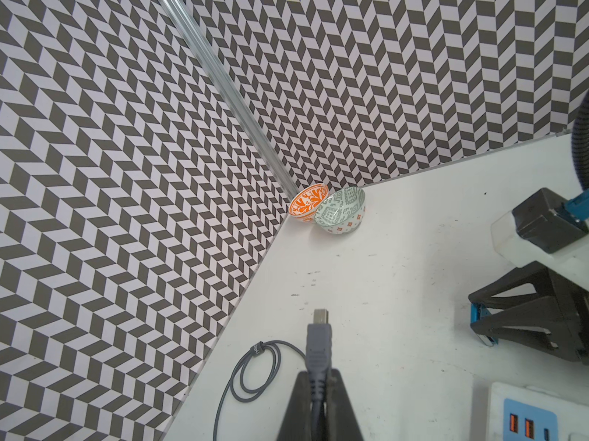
- the surface at [540, 160] camera range: 15 in
- lens-to-gray plug near [318, 336] distance: 4 in
- the surface at [271, 55] rearward offset from the surface at [507, 304]: 14 in
